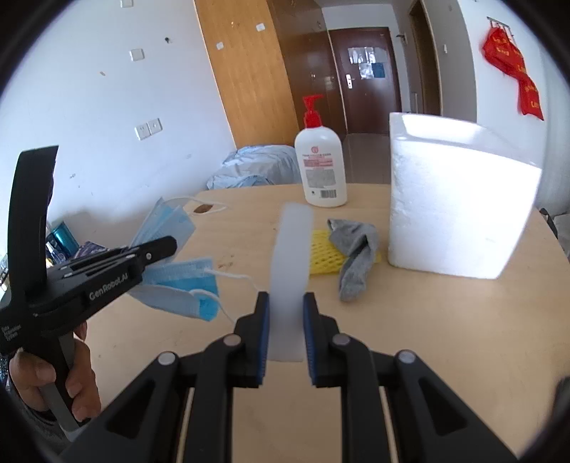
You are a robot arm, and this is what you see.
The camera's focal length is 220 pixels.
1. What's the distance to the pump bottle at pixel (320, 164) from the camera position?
Estimated at 13.0 in.
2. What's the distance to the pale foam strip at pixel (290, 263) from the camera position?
Estimated at 4.8 in.
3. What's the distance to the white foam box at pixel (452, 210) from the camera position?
Estimated at 6.5 in.
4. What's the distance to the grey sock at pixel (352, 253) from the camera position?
Estimated at 10.0 in.
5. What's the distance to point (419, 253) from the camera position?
Estimated at 8.5 in.
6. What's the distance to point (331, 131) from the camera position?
Estimated at 12.0 in.
